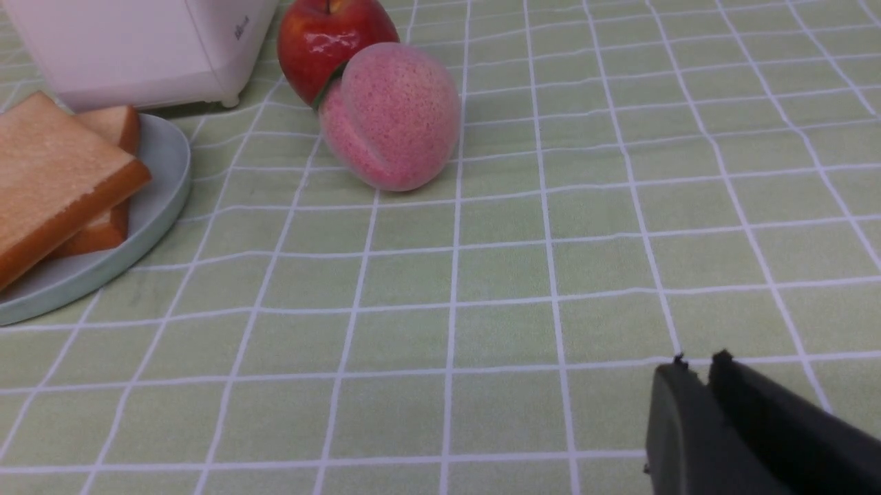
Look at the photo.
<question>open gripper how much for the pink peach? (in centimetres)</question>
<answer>7.3</answer>
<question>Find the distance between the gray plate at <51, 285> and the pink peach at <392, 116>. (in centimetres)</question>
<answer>19.7</answer>
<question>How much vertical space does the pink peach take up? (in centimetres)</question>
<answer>7.4</answer>
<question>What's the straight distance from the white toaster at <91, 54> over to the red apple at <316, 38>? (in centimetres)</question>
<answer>15.2</answer>
